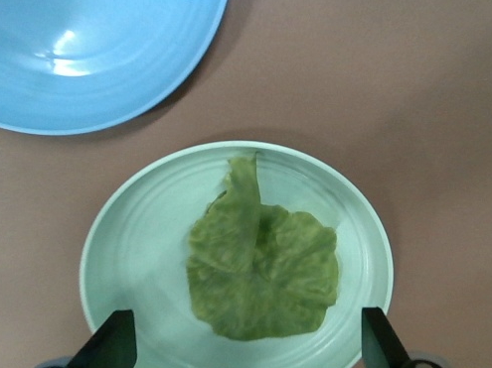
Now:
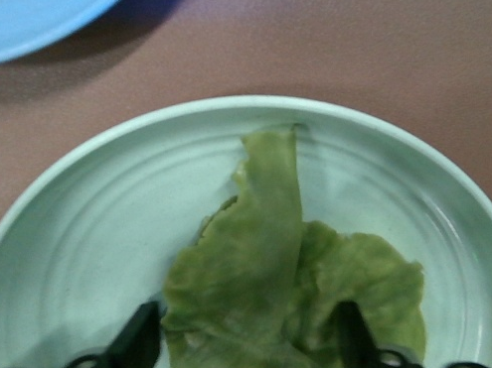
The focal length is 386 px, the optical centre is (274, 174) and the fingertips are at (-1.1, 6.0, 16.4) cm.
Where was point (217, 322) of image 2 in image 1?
[217, 259]
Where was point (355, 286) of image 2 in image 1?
[297, 241]
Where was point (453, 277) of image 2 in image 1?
[352, 235]
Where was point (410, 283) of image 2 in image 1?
[328, 239]
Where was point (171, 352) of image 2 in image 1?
[190, 283]
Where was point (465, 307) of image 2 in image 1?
[360, 252]
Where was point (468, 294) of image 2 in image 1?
[361, 244]
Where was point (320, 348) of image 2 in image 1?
[277, 279]
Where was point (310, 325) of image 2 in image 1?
[272, 265]
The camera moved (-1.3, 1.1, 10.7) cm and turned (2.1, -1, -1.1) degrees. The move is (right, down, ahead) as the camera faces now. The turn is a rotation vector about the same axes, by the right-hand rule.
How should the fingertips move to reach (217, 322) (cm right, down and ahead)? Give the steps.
Same point in image 1: (217, 259)
Lens distortion: small
Without the rotation = (217, 259) rotated by (-2.1, 1, 1.1) degrees = (222, 273)
Shift in y = 273 - 322 = -49 px
Pixels from centre = 273 - 174 = 99 px
Depth = (focal length * move down - pixels from centre * move ahead) / shift = (386 * 1.1 - 99 * 10.7) / (-49) = (424.6 - 1059.3) / (-49) = -634.7 / (-49) = 13.0 cm
Right of the camera = (x - centre x) * depth / focal length = (217 - 274) * 13.0 / 386 = -1.9 cm
Down from the camera = (y - centre y) * depth / focal length = (322 - 174) * 13.0 / 386 = 5.0 cm
Offset = (right, down, depth) - fingertips = (-1.9, 5.0, 13.0) - (-1.1, 6.0, 16.4) = (-0.8, -1.0, -3.4) cm
Between the fingers? maybe
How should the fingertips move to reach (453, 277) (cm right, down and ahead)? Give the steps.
Same point in image 1: (352, 235)
Lens distortion: small
Without the rotation = (352, 235) rotated by (-2.1, 1, 1.1) degrees = (358, 251)
Shift in x = 358 - 453 = -95 px
Pixels from centre = 358 - 274 = 84 px
Depth = (focal length * move right - pixels from centre * move ahead) / shift = (386 * (-1.3) - 84 * 10.7) / (-95) = (-501.8 - 898.8) / (-95) = -1400.6 / (-95) = 14.7 cm
Right of the camera = (x - centre x) * depth / focal length = (453 - 274) * 14.7 / 386 = 6.8 cm
Down from the camera = (y - centre y) * depth / focal length = (277 - 174) * 14.7 / 386 = 3.9 cm
Offset = (right, down, depth) - fingertips = (6.8, 3.9, 14.7) - (-1.1, 6.0, 16.4) = (7.9, -2.1, -1.7) cm
Between the fingers? no
